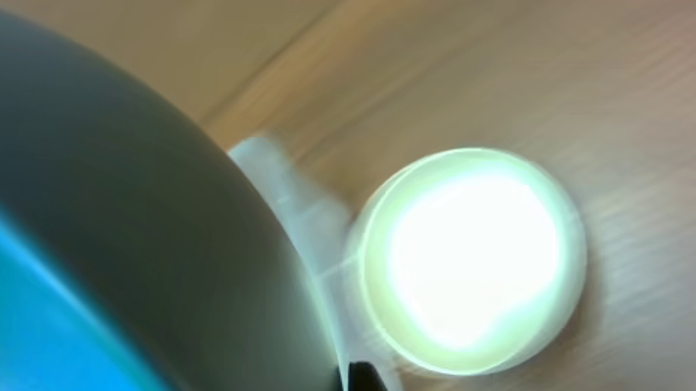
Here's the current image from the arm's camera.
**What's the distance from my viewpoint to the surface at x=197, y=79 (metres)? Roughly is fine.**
about 0.63 metres

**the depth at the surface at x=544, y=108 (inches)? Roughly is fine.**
about 16 inches

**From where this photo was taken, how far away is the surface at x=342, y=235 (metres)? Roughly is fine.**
about 0.49 metres

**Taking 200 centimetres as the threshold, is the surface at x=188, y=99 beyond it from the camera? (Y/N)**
N

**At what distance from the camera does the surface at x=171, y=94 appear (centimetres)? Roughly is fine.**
about 64 centimetres

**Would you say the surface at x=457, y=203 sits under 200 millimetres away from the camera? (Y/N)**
N

